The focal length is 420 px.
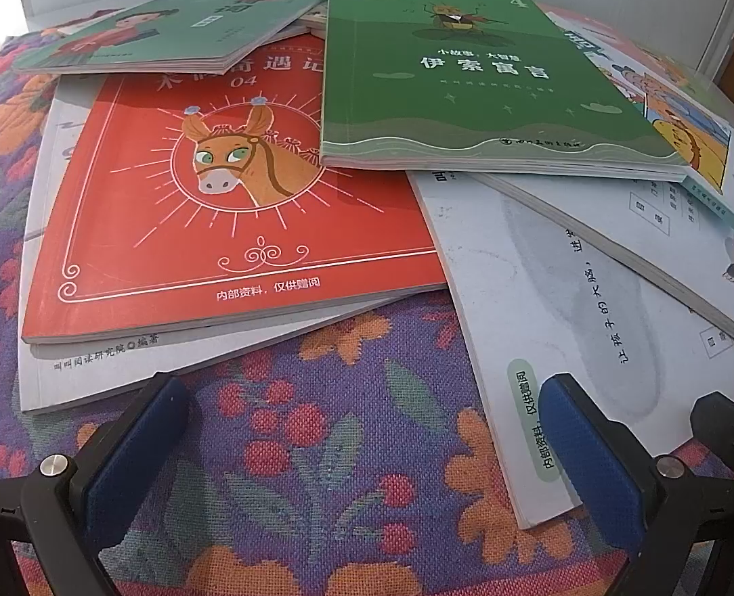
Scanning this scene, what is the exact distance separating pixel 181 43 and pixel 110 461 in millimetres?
193

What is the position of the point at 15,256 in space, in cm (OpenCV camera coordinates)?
(-13.2, -1.1, 11.5)

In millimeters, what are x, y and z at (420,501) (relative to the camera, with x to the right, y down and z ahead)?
(13, 50, 93)

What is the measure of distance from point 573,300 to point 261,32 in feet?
0.616

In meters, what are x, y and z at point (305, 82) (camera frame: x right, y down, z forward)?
(-0.028, -0.098, 0.170)

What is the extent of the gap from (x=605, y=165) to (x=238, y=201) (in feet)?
0.425

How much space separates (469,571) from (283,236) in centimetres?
10.5

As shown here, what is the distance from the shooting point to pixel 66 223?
4.41 inches

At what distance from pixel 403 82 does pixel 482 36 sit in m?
0.076

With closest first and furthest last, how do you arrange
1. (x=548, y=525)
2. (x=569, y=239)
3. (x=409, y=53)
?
(x=548, y=525), (x=569, y=239), (x=409, y=53)

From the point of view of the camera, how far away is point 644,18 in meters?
0.357

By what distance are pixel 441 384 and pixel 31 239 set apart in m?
0.142

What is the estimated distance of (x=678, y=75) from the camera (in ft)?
0.941

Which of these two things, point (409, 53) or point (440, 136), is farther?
point (409, 53)

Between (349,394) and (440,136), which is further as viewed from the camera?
(440,136)

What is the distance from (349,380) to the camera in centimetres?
10.8

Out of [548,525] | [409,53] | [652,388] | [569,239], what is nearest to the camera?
[548,525]

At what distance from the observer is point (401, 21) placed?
7.33 inches

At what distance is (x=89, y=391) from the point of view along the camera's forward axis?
0.090 meters

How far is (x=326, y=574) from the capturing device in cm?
8.1

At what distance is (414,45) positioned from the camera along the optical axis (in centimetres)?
16.9

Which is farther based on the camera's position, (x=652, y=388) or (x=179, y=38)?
(x=179, y=38)

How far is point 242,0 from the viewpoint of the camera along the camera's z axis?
0.239 meters
